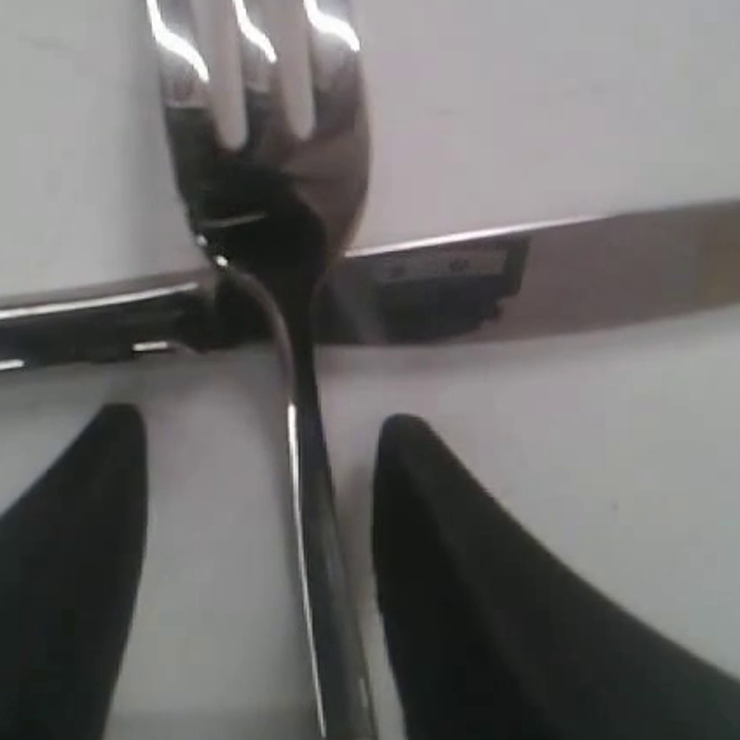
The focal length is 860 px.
(1) Reading the scene left to right like a line of text, which comes first, the fork located at (x=255, y=175) or the knife located at (x=550, y=267)?
[A] the knife
[B] the fork
Solution: B
(2) If a crop mistakenly cut the fork located at (x=255, y=175) out of the photo, which half was kept, left or right?
[A] left
[B] right
Solution: B
(3) Of the two sideways gaps around the knife located at (x=550, y=267), is the gap to the left border the larger one?
[A] yes
[B] no
Solution: A
